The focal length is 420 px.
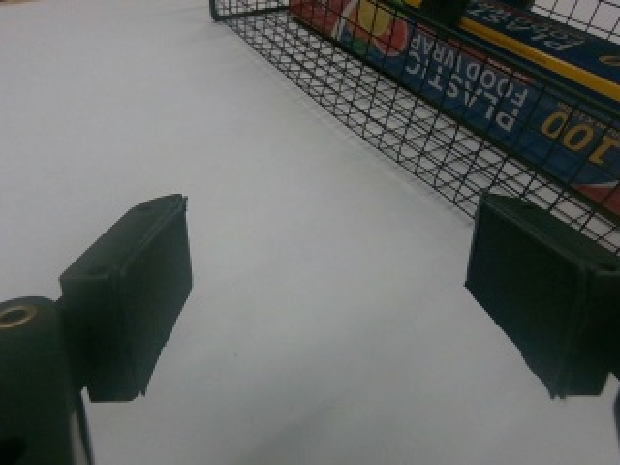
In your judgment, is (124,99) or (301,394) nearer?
(301,394)

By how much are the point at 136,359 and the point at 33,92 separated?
26.9 centimetres

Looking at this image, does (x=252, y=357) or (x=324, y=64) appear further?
(x=324, y=64)

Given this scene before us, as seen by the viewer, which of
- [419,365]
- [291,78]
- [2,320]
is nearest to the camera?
[2,320]

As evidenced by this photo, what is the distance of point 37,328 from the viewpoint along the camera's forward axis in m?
0.061

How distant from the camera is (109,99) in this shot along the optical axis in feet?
0.876

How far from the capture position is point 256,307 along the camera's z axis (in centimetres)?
16.6

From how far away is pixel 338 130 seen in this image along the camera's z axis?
263mm

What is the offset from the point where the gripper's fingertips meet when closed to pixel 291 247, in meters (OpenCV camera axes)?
(-0.012, 0.011, 0.082)

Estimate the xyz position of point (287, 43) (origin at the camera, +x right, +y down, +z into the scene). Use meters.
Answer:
(-0.019, -0.157, 0.349)

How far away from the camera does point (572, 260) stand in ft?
0.235

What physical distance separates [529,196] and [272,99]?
6.71 inches

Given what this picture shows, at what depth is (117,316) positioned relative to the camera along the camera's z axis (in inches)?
2.68

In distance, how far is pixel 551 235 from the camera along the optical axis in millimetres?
79

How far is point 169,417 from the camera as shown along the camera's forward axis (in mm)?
134

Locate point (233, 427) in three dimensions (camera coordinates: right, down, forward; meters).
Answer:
(-0.024, 0.062, 0.133)

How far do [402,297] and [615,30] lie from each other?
0.435 metres

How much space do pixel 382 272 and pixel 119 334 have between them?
0.431 feet

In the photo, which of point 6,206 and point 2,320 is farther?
point 6,206

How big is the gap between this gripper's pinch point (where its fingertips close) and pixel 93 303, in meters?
0.058

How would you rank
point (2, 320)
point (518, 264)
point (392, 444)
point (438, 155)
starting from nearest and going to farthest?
1. point (2, 320)
2. point (518, 264)
3. point (392, 444)
4. point (438, 155)

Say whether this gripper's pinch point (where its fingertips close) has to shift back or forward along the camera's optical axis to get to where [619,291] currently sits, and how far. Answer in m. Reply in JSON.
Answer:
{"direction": "back", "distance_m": 0.040}

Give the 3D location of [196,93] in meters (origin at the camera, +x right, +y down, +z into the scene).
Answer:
(-0.076, -0.093, 0.281)

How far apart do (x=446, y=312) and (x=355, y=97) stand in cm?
17.8

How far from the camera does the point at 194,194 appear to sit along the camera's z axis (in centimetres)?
20.9

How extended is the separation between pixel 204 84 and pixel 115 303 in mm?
256

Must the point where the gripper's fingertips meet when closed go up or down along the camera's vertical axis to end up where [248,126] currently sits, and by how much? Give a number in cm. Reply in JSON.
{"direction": "up", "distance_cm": 6.0}
